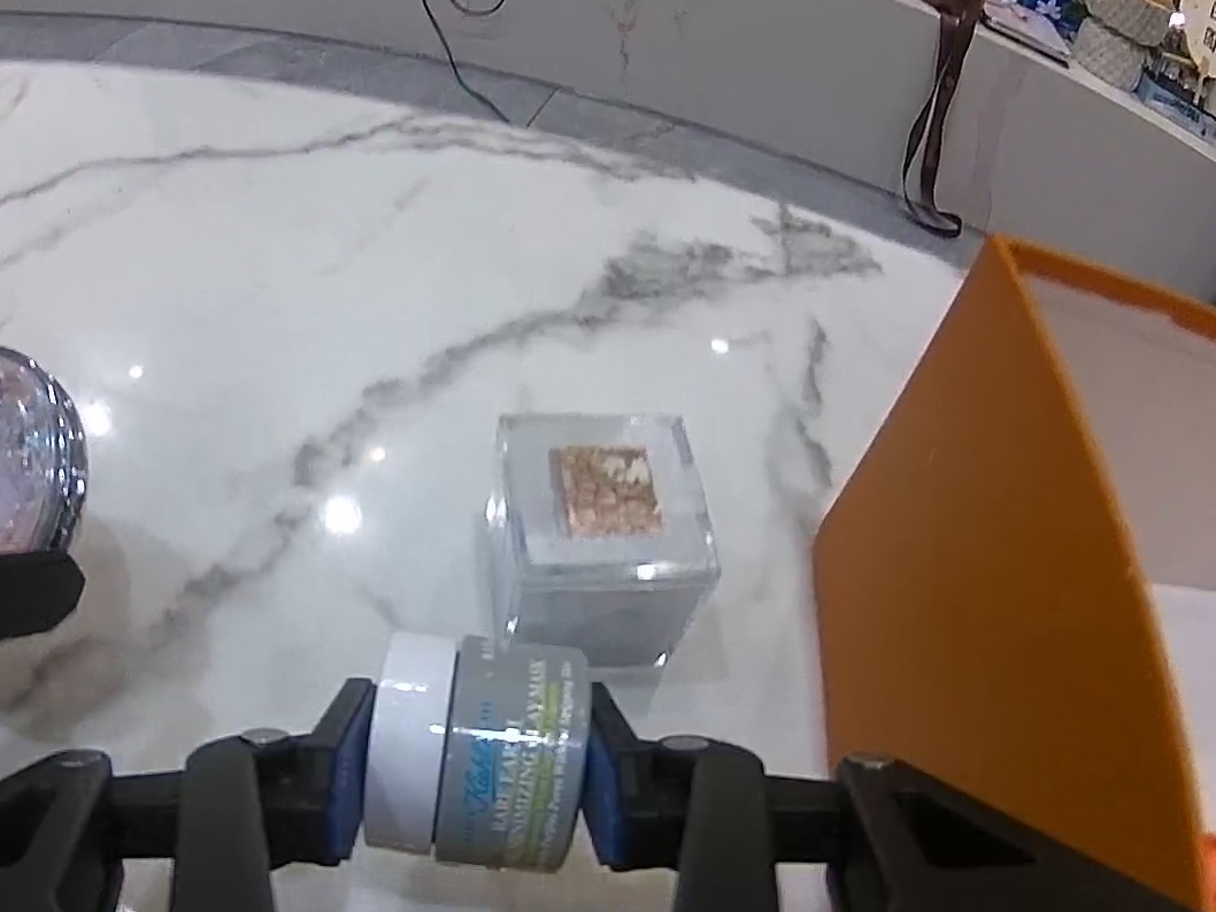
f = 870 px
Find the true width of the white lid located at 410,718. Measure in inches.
0.4
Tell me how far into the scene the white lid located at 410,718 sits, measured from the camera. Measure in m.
0.114
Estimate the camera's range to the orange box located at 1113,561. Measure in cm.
10.5
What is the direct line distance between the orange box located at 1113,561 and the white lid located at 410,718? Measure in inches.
4.2
